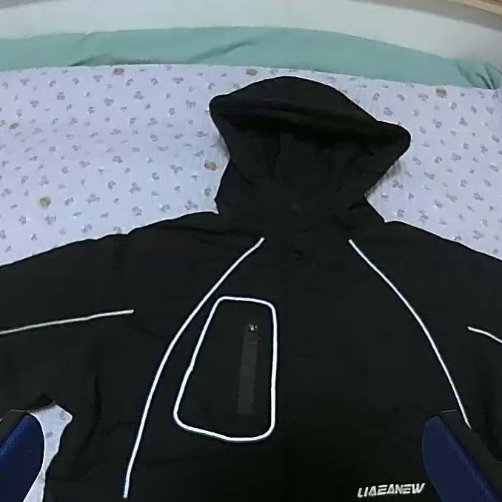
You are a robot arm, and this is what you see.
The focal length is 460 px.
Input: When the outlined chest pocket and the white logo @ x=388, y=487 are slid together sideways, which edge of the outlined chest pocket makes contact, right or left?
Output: right
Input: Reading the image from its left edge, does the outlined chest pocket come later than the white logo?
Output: no
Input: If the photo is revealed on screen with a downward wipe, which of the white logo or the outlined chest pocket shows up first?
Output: the outlined chest pocket
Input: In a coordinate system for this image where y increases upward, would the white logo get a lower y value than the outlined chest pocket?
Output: yes
